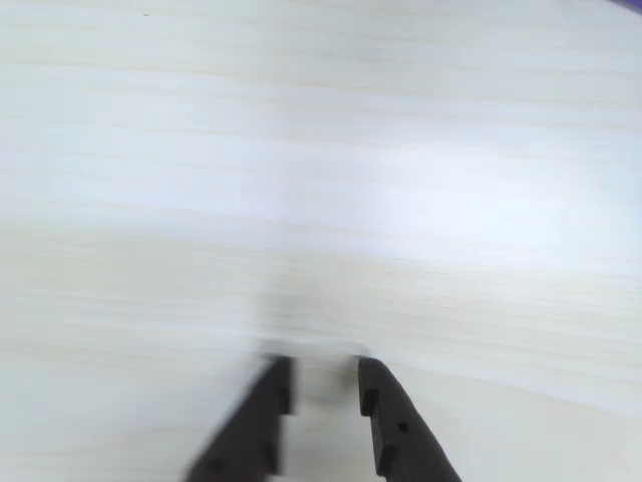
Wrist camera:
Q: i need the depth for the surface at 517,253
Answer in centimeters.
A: 12.5 centimeters
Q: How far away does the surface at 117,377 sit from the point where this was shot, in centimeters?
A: 13.5 centimeters
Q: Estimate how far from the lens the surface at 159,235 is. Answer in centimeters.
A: 13.2 centimeters
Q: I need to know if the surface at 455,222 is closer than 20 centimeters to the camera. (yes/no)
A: yes
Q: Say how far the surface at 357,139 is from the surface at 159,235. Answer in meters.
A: 0.082 meters
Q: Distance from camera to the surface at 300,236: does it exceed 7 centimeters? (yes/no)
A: yes
